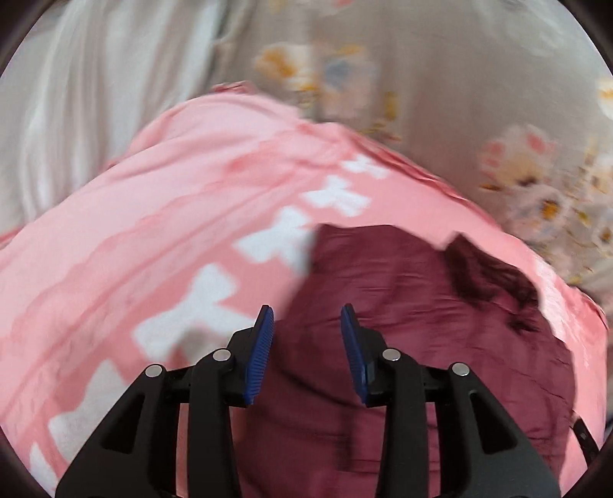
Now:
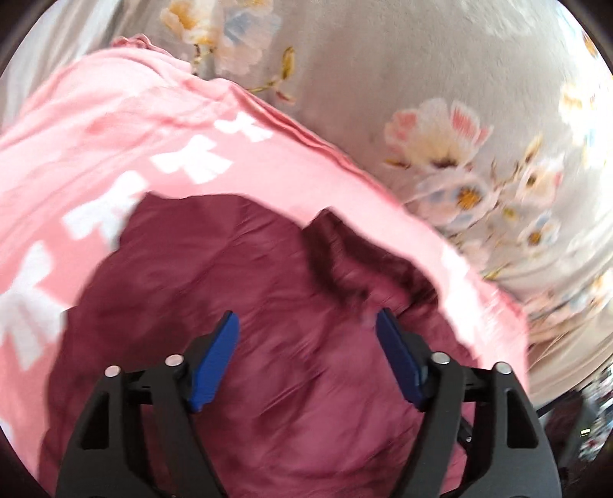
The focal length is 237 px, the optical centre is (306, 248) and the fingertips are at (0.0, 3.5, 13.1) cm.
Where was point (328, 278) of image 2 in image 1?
[467, 288]
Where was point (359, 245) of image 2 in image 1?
[483, 259]
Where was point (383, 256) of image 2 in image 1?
[499, 267]
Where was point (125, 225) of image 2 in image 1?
[307, 251]
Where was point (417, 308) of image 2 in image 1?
[523, 313]
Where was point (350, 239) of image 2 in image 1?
[477, 254]
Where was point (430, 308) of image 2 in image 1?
[532, 313]
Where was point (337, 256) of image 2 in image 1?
[474, 268]
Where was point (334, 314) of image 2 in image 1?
[474, 319]
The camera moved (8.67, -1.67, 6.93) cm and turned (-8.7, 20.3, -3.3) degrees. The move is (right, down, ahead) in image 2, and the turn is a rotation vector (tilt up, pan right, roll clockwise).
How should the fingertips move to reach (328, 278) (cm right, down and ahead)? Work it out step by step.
Same point in image 1: (467, 288)
Lens distortion: too large to triangulate
Estimated depth ≈ 25.3 cm
Right of the camera = (x − centre x) × depth ÷ focal length = (328 − 306) × 25.3 ÷ 237 = 2.3 cm
Down from the camera = (y − centre y) × depth ÷ focal length = (278 − 248) × 25.3 ÷ 237 = 3.2 cm
From the fingertips = (right, down, depth) − fingertips = (2.3, 3.2, 25.3) − (0.0, 3.5, 13.1) = (2.3, -0.3, 12.2) cm
Between the fingers? no
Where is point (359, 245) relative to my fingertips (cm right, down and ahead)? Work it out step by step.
Same point in image 1: (483, 259)
Lens distortion: too large to triangulate
Estimated depth ≈ 28.1 cm
Right of the camera ≈ 6.5 cm
Down from the camera ≈ -0.4 cm
From the fingertips = (right, down, depth) − fingertips = (6.5, -0.4, 28.1) − (0.0, 3.5, 13.1) = (6.5, -3.9, 15.0) cm
Between the fingers? no
